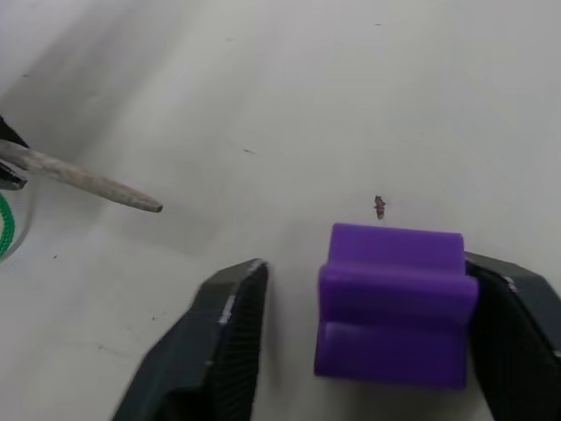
gripper opening for the purple block located at column 396, row 303 - 3.2 cm
the purple block located at column 396, row 303 depth value - 8.2 cm
